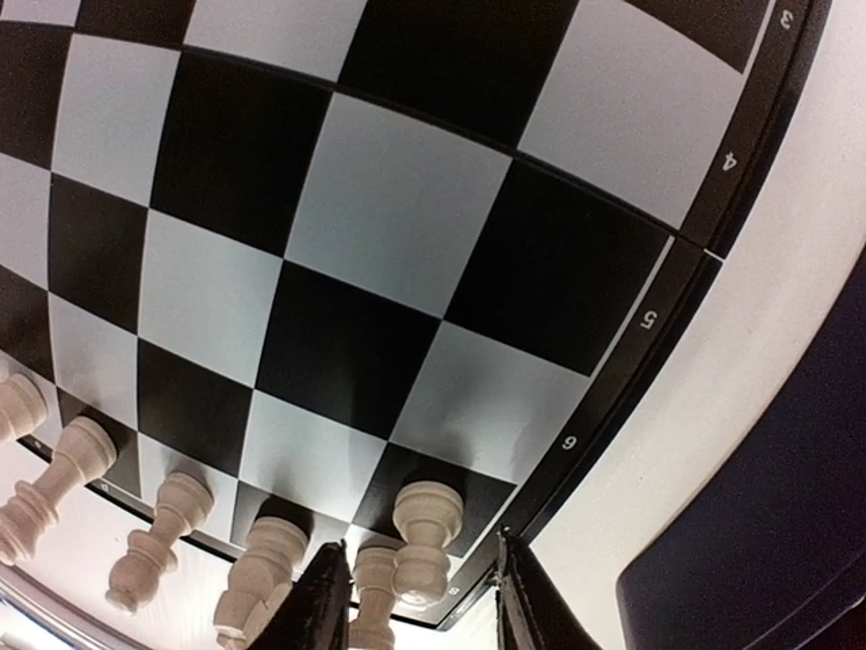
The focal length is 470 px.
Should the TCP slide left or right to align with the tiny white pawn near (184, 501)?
Left

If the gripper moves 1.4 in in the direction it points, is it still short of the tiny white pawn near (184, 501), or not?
No

